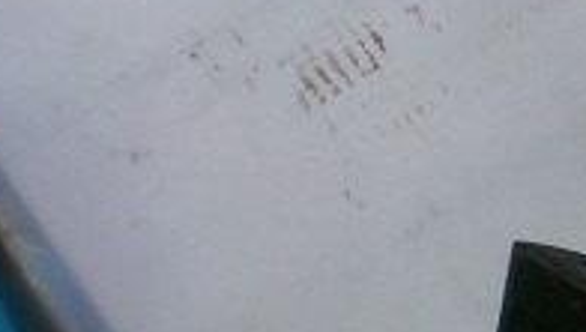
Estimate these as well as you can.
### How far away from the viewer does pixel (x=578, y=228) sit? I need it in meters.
0.482 meters

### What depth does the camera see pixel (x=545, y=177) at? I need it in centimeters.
47.9 centimeters

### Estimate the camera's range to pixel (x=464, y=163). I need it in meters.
0.468 meters

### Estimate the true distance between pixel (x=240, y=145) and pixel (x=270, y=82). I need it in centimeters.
4.6 centimeters

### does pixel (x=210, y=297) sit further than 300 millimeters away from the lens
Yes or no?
Yes

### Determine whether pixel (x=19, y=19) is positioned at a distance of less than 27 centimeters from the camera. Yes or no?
No

